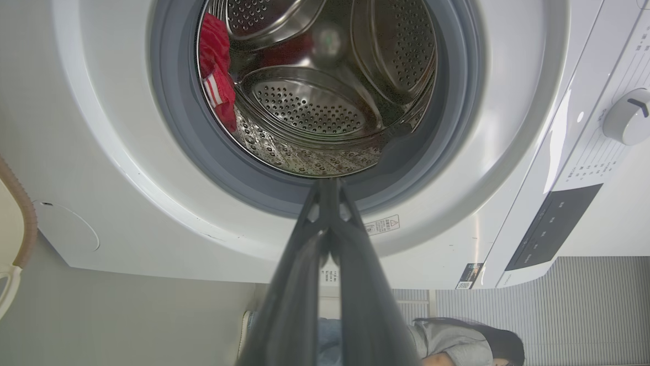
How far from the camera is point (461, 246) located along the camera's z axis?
370 millimetres

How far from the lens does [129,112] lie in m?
0.314

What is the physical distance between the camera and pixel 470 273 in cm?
40.3

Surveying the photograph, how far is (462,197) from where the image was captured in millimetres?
339

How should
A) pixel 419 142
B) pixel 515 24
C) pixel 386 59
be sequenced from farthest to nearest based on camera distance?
pixel 386 59
pixel 419 142
pixel 515 24

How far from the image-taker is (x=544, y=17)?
21.9 cm

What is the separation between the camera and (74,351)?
0.520 m

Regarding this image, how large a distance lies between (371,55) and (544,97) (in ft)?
1.410

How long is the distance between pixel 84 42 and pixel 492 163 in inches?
18.09

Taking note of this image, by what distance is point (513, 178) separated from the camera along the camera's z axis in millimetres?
303

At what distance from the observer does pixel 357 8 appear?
0.569 m

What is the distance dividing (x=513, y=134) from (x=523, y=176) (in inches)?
2.11

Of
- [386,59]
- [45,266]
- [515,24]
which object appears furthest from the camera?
[386,59]

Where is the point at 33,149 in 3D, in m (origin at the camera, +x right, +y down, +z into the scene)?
(-0.362, -0.041, 0.332)

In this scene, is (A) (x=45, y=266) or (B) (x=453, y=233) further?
(A) (x=45, y=266)

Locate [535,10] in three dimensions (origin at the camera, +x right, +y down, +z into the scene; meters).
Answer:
(0.185, -0.151, 0.219)

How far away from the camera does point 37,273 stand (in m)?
0.453

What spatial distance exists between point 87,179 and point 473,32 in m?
0.476

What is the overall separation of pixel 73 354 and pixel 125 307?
5.39 inches

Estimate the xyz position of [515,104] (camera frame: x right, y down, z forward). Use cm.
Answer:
(19.7, -8.1, 26.9)

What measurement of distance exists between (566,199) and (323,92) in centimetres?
53.1

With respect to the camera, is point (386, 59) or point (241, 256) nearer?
point (241, 256)

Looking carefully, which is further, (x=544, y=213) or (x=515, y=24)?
(x=544, y=213)
